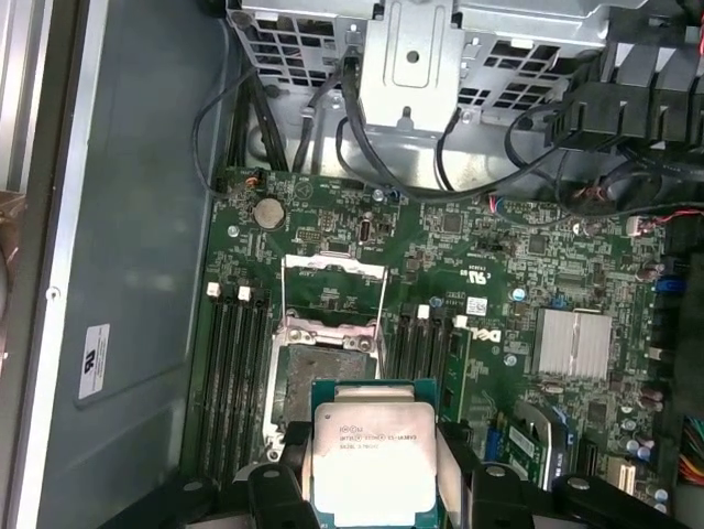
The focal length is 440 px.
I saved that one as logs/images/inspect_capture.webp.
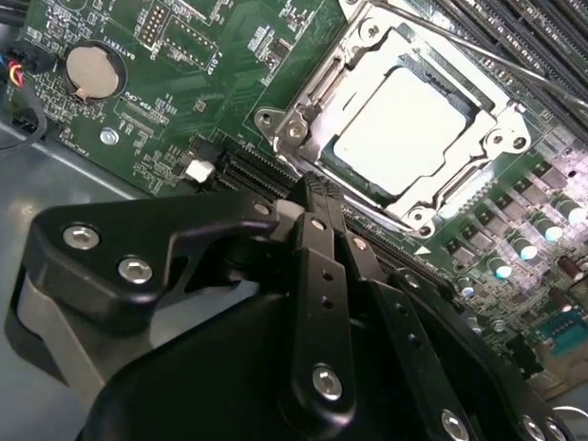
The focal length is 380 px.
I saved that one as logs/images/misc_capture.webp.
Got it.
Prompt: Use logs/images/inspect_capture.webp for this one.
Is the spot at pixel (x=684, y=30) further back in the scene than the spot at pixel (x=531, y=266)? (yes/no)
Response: no

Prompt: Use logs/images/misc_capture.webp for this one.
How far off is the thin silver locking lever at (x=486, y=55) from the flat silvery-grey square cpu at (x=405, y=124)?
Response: 3.9cm

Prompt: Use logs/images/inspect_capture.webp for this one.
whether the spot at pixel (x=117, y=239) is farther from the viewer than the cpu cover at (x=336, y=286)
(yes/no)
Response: no

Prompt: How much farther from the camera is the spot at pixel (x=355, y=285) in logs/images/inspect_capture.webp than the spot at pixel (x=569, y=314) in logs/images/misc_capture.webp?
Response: 8.3cm

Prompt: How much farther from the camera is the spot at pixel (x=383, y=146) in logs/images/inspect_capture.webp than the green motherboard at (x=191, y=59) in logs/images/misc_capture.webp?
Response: 16.2cm

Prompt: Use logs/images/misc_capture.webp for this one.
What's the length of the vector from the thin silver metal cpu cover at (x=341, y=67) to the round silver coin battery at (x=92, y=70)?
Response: 9.6cm

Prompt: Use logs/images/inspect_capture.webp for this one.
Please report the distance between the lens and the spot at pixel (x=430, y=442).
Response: 15.3cm

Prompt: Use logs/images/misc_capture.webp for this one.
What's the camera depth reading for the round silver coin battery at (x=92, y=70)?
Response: 14.4cm

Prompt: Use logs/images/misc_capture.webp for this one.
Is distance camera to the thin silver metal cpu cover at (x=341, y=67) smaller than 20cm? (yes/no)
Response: yes

